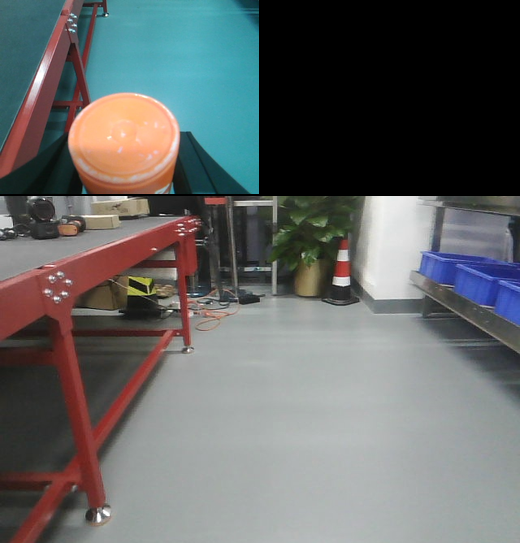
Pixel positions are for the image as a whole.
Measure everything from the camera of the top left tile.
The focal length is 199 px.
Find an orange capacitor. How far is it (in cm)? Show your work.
Position in the image: (123, 135)
Edge pixels: (68, 143), (179, 143)
Size in pixels = 179 − 68 = 111 px
True size ≈ 5.2 cm
Distance = focal length × true size / size in pixels = 199 × 5.2 / 111 = 9.3 cm
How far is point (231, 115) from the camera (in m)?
1.384
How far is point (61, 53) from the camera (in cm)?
75.4
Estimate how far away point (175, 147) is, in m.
0.090
